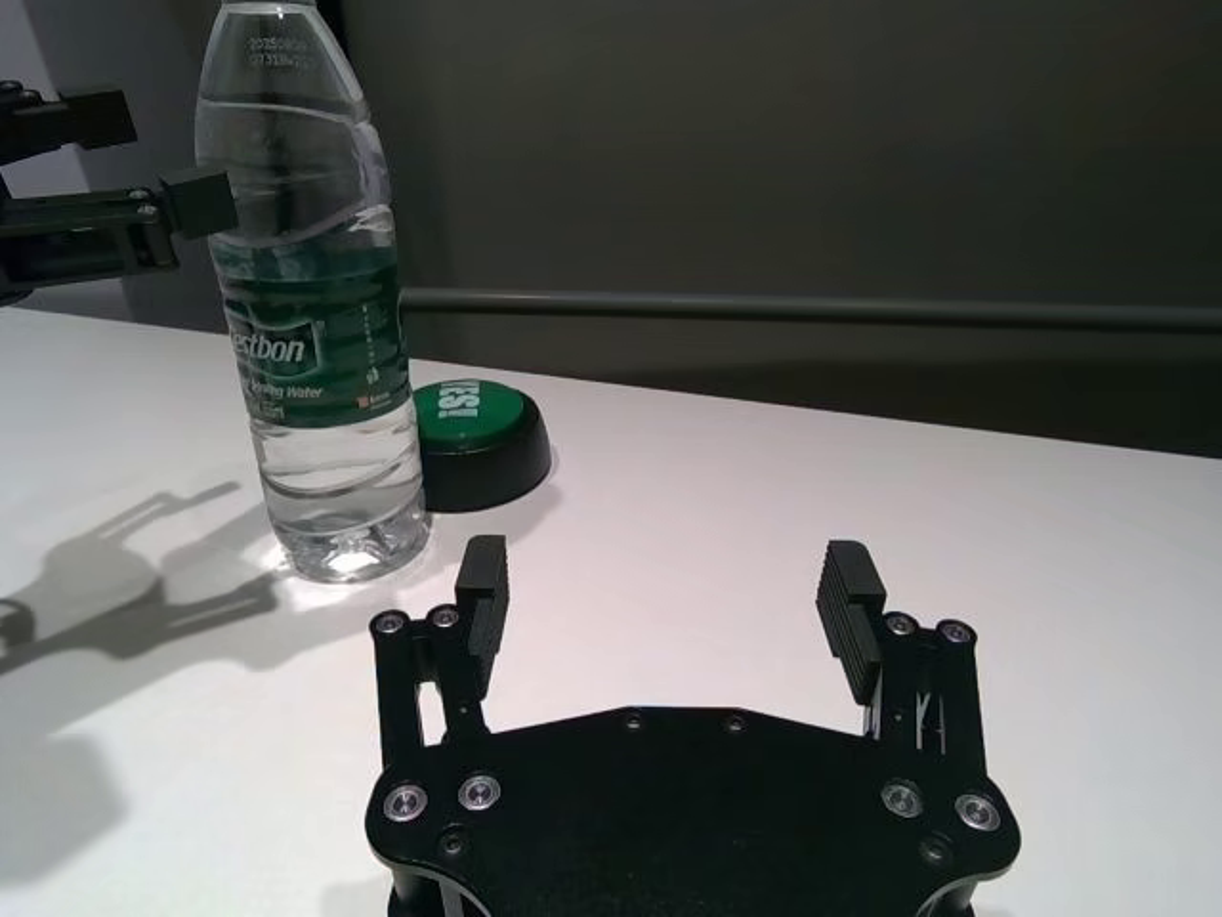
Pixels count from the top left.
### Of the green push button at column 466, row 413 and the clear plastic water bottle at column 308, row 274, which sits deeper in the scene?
The green push button.

